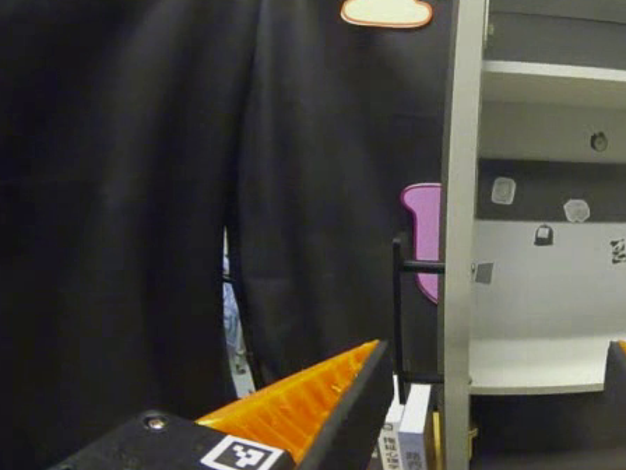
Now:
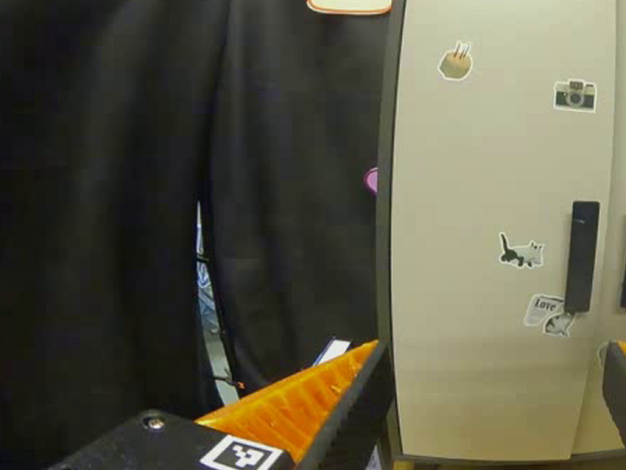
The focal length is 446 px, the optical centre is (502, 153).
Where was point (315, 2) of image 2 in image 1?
[348, 13]
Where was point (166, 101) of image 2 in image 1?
[196, 111]
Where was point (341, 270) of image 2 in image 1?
[375, 289]
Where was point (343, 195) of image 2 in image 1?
[379, 214]
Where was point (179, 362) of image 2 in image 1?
[206, 386]
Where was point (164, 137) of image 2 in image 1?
[193, 150]
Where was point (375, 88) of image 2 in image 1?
[412, 102]
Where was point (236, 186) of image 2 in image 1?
[266, 202]
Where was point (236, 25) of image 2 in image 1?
[266, 35]
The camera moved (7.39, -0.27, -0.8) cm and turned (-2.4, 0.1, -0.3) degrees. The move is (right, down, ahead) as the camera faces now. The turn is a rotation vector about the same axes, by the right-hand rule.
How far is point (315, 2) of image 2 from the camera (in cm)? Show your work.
In image 1: (348, 13)
Lens distortion: too large to triangulate
Depth by eye ≈ 77.8 cm
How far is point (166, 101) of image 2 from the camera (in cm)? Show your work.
In image 1: (196, 111)
Lens distortion: too large to triangulate
Depth by eye ≈ 57.4 cm
